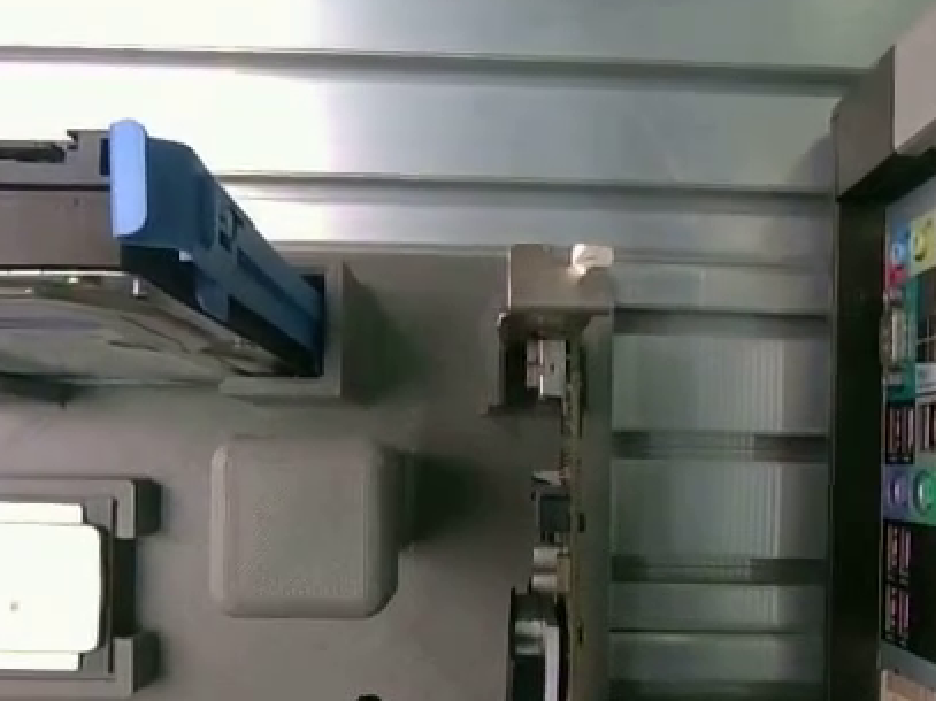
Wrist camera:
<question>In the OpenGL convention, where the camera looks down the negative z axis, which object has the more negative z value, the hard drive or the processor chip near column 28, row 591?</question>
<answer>the processor chip</answer>
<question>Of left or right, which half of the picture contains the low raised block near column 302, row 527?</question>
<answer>left</answer>
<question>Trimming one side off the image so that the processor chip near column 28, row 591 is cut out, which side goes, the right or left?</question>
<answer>left</answer>
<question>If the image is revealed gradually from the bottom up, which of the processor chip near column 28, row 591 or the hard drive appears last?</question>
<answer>the hard drive</answer>
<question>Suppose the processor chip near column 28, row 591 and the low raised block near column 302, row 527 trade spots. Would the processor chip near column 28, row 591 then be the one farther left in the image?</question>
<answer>no</answer>
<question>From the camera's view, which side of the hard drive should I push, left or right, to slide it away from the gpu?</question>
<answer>right</answer>
